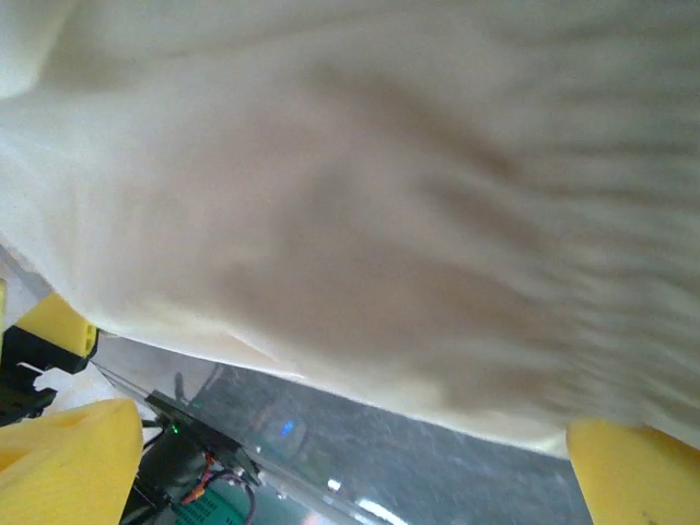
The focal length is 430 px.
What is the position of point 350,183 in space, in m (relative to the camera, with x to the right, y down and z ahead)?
(-0.001, -0.017, 0.094)

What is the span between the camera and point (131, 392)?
0.634 m

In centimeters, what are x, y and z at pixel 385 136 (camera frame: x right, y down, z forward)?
(0.6, -2.5, 8.6)

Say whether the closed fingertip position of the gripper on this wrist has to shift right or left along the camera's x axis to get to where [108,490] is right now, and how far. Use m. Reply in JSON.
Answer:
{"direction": "left", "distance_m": 0.048}

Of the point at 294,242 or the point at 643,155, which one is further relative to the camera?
the point at 294,242

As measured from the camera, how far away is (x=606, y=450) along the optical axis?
81 mm

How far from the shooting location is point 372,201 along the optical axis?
0.094 meters

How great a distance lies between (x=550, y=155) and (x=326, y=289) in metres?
0.060

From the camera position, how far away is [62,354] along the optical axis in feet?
1.085

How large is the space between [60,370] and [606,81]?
1.324 ft

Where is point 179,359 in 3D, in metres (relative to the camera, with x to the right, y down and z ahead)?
(-0.137, 0.079, 0.334)

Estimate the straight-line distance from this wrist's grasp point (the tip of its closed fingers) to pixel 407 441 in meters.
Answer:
0.107

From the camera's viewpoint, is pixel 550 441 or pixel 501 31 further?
pixel 550 441

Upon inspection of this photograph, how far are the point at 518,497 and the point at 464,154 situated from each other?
143mm

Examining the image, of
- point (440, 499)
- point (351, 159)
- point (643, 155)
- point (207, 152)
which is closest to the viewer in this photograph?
point (643, 155)

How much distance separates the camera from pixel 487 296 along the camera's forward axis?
90mm

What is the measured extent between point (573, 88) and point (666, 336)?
4.8cm

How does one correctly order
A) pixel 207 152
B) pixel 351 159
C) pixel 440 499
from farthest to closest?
pixel 440 499 → pixel 207 152 → pixel 351 159

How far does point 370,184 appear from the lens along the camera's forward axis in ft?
0.302

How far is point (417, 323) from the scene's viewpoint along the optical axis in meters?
0.101

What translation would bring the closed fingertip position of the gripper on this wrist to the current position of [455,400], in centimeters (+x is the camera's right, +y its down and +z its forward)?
(2.4, -0.1, 0.9)

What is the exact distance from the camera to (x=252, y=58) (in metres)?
0.094

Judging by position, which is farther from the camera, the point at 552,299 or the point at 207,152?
the point at 207,152

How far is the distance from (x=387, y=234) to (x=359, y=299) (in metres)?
0.020

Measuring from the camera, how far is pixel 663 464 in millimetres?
67

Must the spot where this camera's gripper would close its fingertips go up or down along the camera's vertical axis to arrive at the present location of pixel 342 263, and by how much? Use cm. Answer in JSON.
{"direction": "up", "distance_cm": 3.4}
